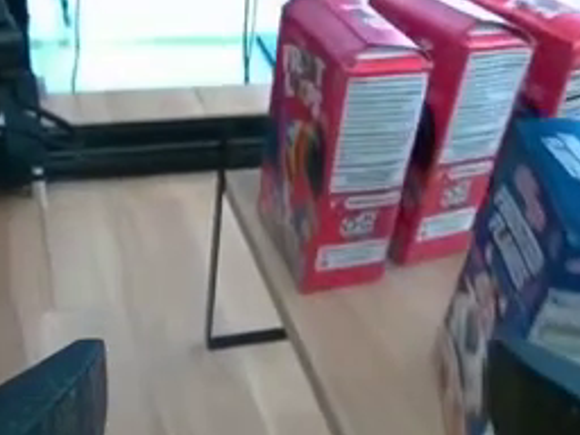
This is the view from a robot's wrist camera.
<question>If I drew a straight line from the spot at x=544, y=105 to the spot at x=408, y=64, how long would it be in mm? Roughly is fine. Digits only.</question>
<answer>98</answer>
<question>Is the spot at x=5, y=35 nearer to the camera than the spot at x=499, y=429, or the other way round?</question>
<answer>spot at x=499, y=429</answer>
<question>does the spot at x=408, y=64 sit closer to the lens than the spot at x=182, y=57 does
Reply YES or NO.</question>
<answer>YES.</answer>
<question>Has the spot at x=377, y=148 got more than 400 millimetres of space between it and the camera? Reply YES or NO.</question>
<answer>NO.</answer>
